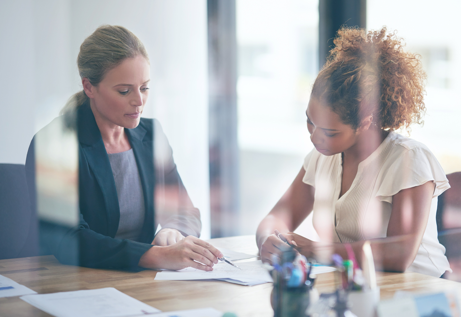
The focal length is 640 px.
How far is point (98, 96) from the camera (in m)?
2.05
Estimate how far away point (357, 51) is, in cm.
194.2
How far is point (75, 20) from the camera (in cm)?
260.9
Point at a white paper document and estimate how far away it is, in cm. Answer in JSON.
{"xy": [220, 272], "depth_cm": 168.9}
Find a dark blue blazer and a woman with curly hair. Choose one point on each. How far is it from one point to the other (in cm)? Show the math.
Dark blue blazer: pixel (107, 202), depth ≈ 201.2 cm
Woman with curly hair: pixel (365, 162), depth ≈ 192.5 cm
Difference in the image plane ≈ 80.2 cm
Depth difference = 201.2 − 192.5 = 8.7 cm
Total distance = √(difference in the image plane² + depth difference²) = √(80.2² + 8.7²) = 80.7 cm
